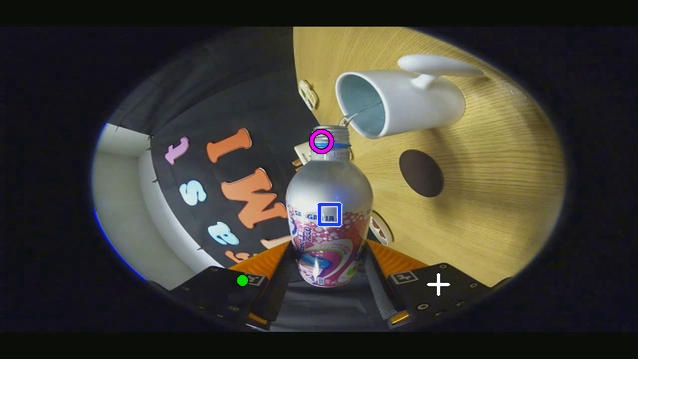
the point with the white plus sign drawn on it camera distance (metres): 0.05
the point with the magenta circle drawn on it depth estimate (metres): 0.10
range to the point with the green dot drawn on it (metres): 0.07
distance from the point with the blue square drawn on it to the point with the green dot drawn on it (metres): 0.07
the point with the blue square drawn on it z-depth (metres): 0.09
